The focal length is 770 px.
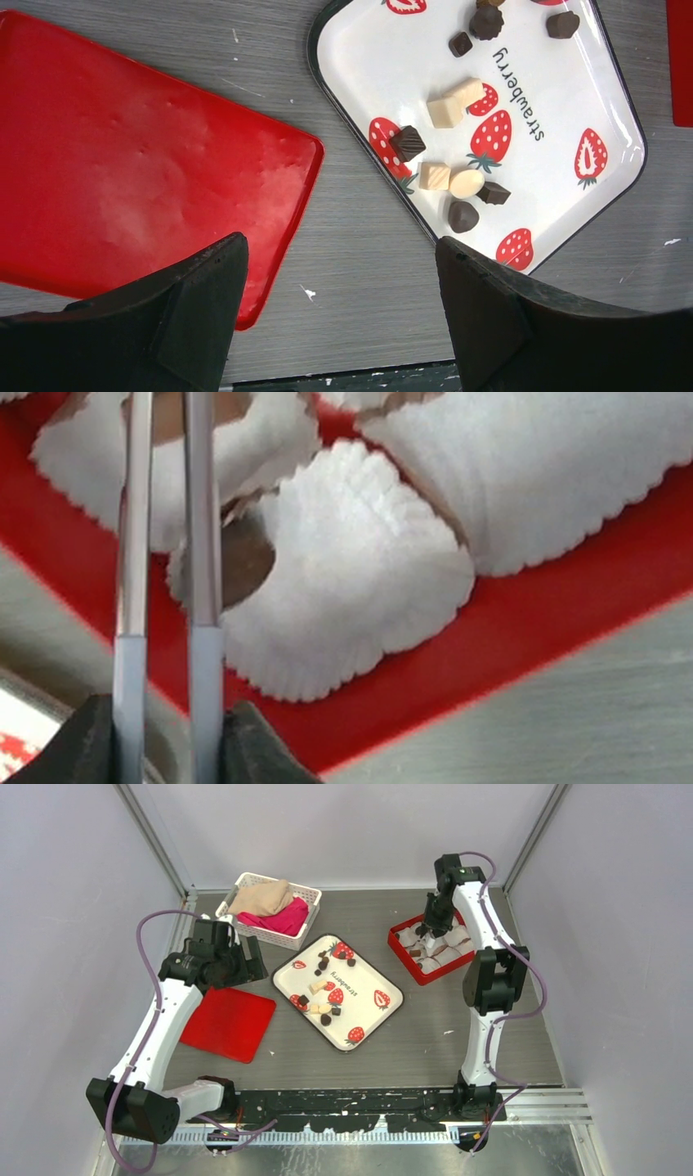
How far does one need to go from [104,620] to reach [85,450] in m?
0.055

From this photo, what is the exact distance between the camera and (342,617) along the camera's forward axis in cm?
27.8

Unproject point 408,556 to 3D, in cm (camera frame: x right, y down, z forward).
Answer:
(1.9, -1.0, 25.8)

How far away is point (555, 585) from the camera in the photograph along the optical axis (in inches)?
9.37

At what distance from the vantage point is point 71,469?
0.230 meters

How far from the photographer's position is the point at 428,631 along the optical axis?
0.258m

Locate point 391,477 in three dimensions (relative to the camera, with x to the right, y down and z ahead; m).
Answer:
(0.012, -0.033, 0.239)

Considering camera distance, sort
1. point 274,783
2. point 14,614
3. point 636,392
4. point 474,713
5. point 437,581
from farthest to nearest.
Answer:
point 474,713 > point 14,614 > point 437,581 > point 636,392 > point 274,783

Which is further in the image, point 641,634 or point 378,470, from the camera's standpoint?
point 641,634

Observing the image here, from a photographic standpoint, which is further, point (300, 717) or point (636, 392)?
point (300, 717)

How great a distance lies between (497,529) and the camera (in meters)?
0.257

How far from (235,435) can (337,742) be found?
101 mm

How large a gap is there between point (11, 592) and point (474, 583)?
16.6 cm

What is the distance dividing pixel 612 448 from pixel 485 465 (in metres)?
0.034

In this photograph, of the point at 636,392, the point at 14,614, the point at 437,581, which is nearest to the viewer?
the point at 636,392

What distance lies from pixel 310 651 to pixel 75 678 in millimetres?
97

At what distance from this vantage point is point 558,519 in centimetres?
24.7

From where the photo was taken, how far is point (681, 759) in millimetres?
319

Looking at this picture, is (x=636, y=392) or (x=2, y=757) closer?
(x=636, y=392)

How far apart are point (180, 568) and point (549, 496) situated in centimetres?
11.7

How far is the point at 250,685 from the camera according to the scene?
0.893ft

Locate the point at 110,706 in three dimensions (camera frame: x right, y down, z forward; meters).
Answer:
(-0.042, 0.021, 0.132)

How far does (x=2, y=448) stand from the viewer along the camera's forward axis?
0.217m
